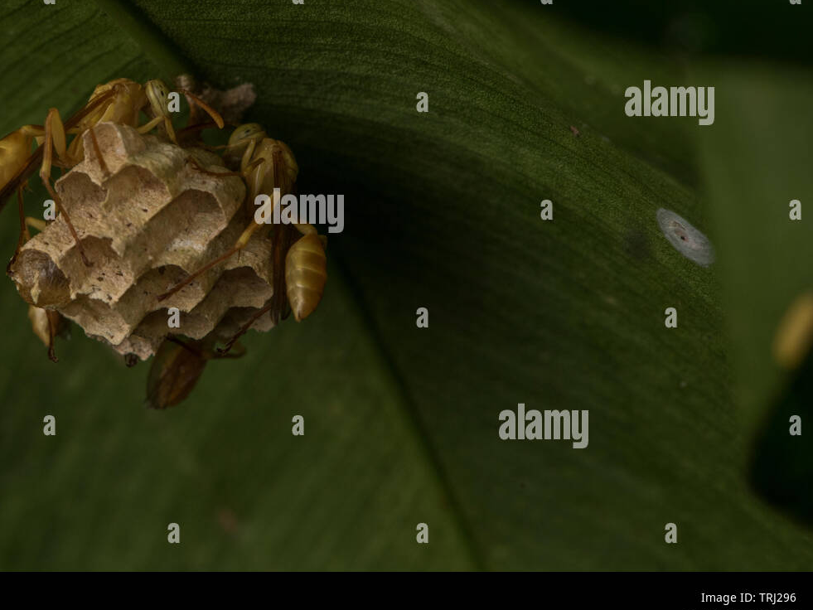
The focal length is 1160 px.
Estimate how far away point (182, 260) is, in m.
0.080
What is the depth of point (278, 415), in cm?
11.8
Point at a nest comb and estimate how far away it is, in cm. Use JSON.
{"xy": [147, 247], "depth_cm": 8.0}
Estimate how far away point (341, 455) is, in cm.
11.8
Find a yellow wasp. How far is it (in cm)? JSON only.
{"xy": [55, 146], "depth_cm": 8.1}
